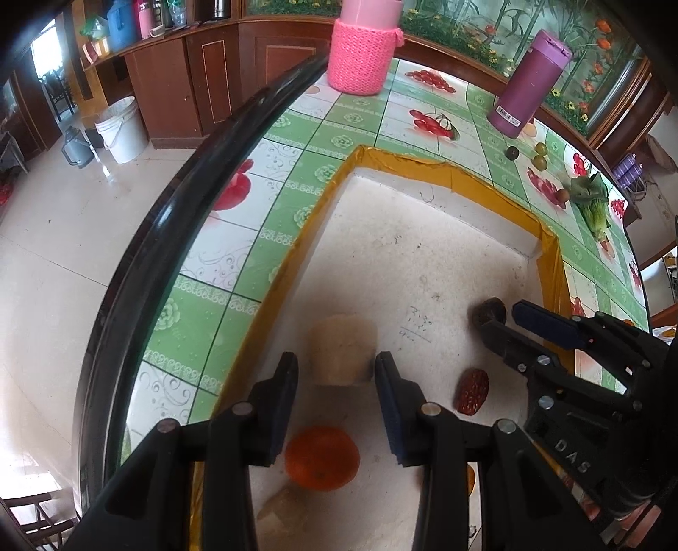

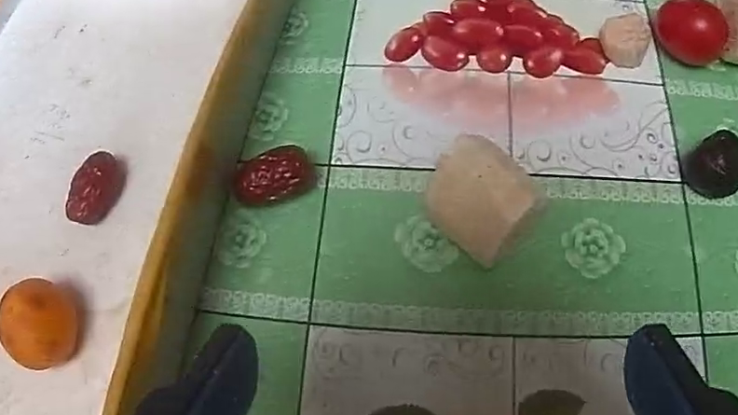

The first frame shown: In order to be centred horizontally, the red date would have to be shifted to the left.
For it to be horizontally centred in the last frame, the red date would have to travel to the right.
